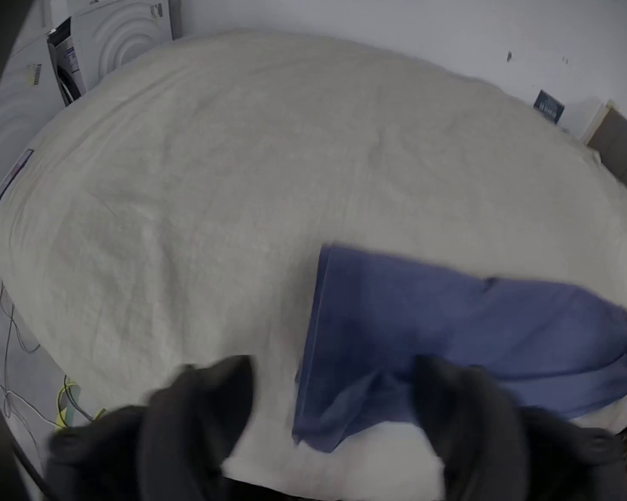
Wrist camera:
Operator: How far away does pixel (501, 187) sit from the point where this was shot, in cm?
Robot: 25.6 cm
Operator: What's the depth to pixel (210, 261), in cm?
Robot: 17.2 cm
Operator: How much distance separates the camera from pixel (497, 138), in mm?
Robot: 335 mm
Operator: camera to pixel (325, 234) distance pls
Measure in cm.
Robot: 19.1 cm
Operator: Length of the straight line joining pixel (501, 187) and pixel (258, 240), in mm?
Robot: 316 mm
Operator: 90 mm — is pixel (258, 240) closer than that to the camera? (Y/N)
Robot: N
